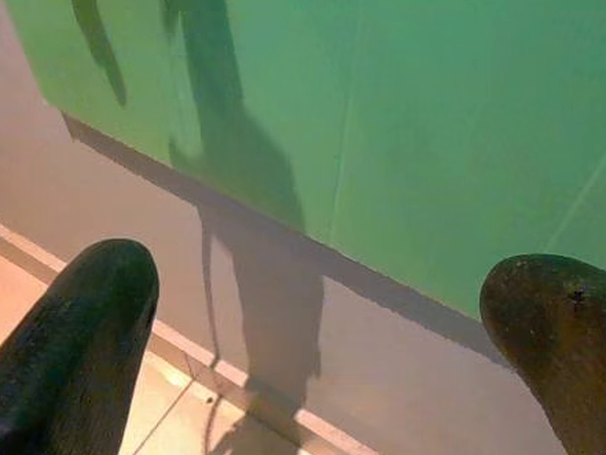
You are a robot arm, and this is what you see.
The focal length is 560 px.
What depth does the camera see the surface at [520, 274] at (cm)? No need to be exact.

9 centimeters or so.

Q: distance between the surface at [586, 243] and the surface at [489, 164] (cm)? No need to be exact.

They're about 6 centimeters apart.

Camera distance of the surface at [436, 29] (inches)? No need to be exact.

I'd say 9 inches.

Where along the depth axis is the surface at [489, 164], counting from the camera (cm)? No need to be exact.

It's 26 centimeters away.

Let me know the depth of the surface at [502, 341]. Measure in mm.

Depth: 98 millimeters.

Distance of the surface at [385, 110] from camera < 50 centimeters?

yes

